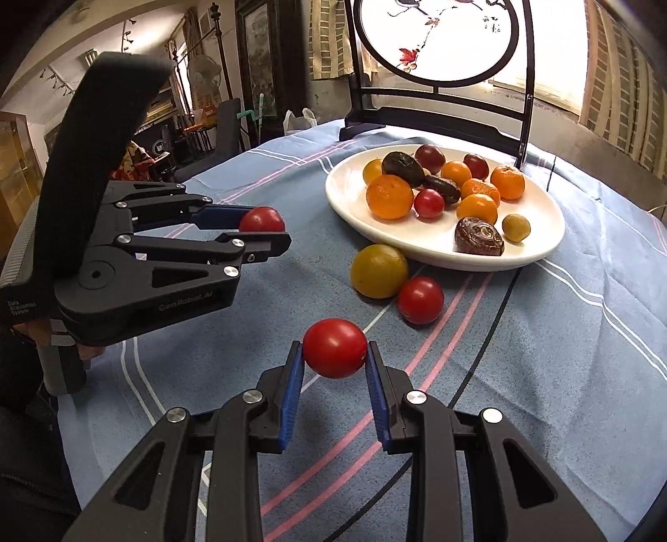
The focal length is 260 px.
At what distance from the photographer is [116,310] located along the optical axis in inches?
2.52

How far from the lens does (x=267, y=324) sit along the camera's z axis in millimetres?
174

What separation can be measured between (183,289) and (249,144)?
2.047 meters

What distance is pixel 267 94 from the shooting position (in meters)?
1.311

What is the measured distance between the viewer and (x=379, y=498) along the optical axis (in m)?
0.092

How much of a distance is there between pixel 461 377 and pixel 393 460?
62 millimetres

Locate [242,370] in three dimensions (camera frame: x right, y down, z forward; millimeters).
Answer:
(-59, 55, 150)

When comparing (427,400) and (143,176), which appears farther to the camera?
(143,176)

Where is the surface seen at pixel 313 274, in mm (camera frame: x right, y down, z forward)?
(-17, -7, 203)

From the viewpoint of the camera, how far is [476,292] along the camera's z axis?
167 millimetres

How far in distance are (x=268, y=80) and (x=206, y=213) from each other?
1.695 meters

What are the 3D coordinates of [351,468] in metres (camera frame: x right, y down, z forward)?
(0.008, 0.094, 0.105)

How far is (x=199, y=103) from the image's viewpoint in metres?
2.220

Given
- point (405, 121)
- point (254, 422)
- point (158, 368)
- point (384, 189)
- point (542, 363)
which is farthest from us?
point (405, 121)

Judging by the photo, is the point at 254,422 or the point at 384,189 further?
the point at 384,189

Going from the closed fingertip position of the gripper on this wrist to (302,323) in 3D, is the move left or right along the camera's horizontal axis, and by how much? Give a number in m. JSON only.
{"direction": "left", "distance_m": 0.023}

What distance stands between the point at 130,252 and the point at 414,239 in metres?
0.203

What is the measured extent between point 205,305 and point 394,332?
114 millimetres

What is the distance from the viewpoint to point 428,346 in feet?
0.494

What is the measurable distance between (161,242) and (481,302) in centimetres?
19.6

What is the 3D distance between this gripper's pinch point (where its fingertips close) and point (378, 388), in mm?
46

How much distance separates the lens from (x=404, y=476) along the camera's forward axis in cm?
9.9

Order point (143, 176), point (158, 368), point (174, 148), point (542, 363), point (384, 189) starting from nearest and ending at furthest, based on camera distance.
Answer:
point (542, 363), point (158, 368), point (384, 189), point (143, 176), point (174, 148)

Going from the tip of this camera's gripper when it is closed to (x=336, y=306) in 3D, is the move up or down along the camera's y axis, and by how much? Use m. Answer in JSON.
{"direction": "up", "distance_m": 0.020}

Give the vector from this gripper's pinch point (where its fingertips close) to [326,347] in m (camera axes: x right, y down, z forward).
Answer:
(-0.005, -0.009, -0.021)

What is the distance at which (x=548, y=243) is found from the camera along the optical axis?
0.153 m

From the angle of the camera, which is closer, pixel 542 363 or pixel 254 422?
pixel 254 422
